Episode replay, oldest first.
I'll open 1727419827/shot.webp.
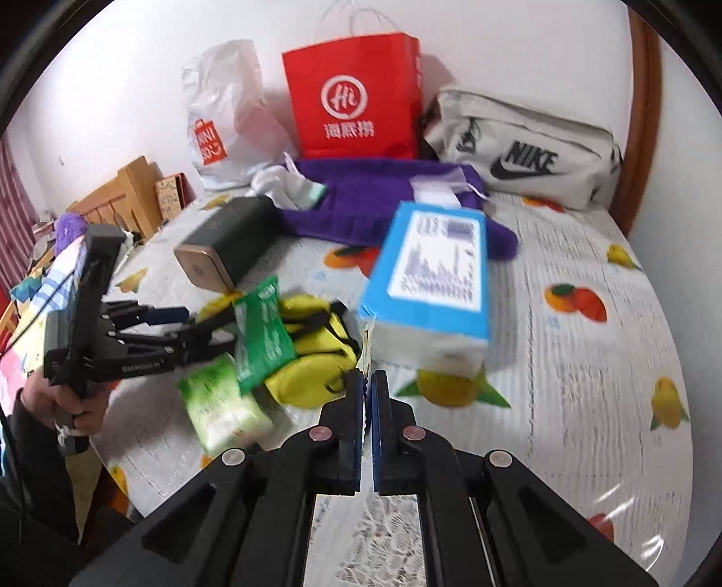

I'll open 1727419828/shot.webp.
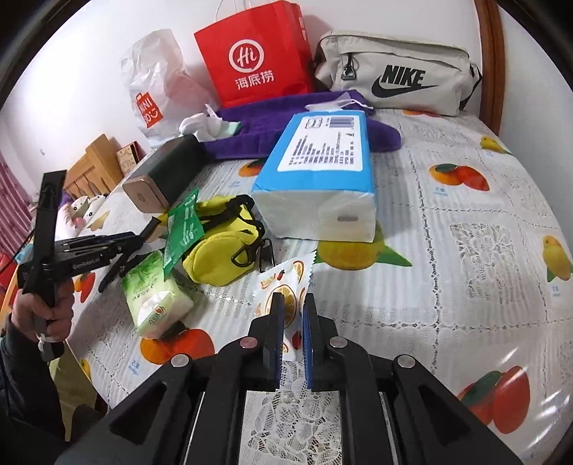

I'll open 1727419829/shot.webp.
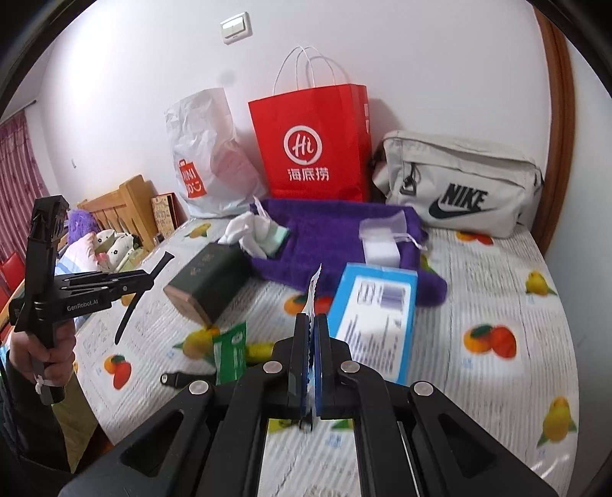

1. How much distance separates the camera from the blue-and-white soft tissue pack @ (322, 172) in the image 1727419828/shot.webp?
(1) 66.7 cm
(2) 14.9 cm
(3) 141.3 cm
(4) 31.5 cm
(2) 14.9 cm
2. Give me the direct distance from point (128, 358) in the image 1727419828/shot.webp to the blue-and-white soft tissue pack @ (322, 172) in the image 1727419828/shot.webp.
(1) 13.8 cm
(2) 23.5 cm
(2) 23.5 cm
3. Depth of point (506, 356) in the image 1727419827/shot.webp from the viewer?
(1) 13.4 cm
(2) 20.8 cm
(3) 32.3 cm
(2) 20.8 cm
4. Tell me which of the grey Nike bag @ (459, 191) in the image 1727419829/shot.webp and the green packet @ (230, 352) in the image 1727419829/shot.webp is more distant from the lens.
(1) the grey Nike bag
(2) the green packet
(1) the grey Nike bag
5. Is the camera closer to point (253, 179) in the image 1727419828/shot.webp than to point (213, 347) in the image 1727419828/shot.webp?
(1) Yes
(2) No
(2) No
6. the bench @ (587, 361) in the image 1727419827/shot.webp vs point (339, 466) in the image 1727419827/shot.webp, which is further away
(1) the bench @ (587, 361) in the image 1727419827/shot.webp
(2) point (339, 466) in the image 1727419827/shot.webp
(1) the bench @ (587, 361) in the image 1727419827/shot.webp
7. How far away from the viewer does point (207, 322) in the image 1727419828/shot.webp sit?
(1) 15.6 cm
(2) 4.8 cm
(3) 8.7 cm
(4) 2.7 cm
(1) 15.6 cm
